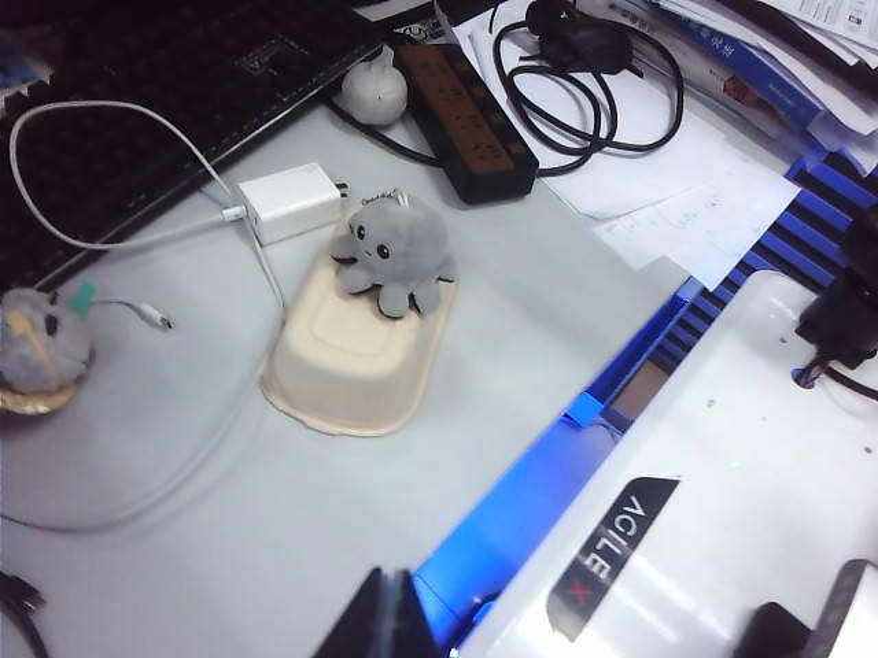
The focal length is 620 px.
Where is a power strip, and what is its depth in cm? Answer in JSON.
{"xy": [486, 158], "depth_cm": 53.8}
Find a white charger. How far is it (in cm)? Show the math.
Location: (291, 202)
Edge pixels: (287, 170), (306, 231)
Size in the image = √((306 - 287)² + (231 - 170)²) = 64 px
Actual size ≈ 5.0 cm
Depth = focal length × actual size / size in the image = 620 × 5.0 / 64 = 48.4 cm
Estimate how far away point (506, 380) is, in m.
0.46
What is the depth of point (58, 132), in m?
0.46
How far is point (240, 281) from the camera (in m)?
0.46
